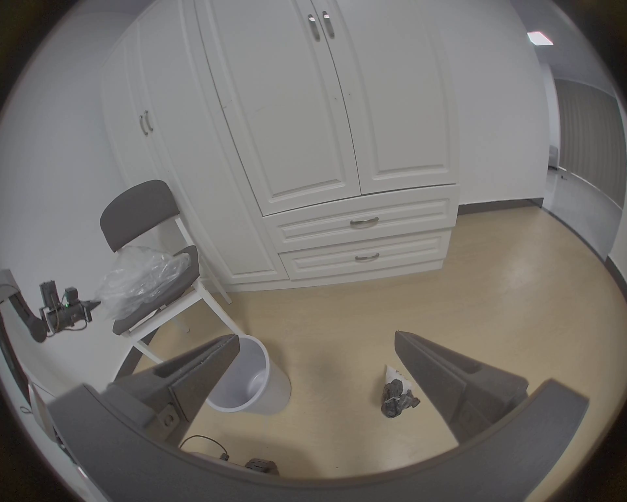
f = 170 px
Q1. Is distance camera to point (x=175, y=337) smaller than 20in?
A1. No.

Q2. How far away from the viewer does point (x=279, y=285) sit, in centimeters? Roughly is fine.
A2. That's 93cm.

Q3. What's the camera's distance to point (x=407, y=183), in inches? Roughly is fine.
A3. The depth is 21in.

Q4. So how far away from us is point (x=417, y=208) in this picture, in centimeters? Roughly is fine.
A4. That's 57cm.

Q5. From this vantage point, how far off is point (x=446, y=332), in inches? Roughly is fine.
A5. I'd say 20in.

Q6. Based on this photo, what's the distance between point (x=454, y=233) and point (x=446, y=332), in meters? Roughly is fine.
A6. It comes to 0.75m.

